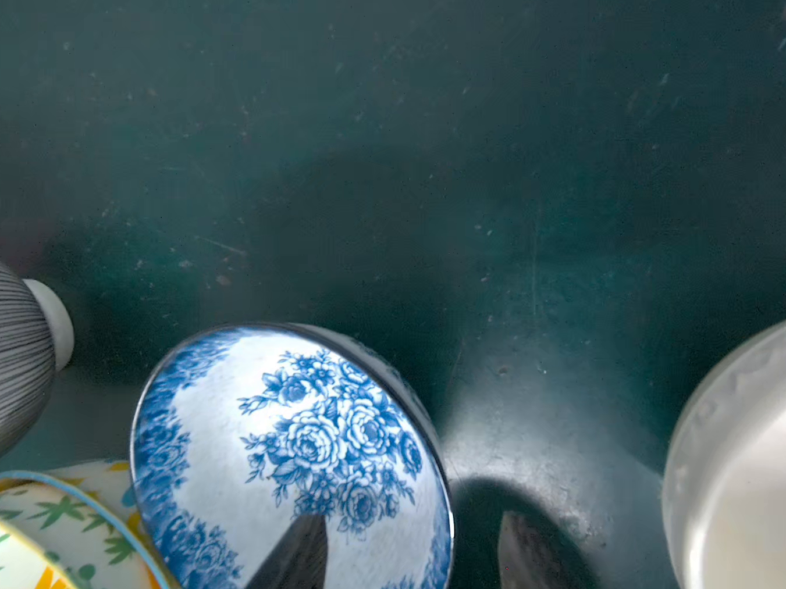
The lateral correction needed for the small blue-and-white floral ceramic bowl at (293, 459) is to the left.
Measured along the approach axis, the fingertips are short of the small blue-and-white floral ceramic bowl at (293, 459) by 2.6 inches.
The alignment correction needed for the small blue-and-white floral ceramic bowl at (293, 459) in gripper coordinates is 1.8 inches to the left and 1.6 inches down.
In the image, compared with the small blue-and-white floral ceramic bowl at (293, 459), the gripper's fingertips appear lower.
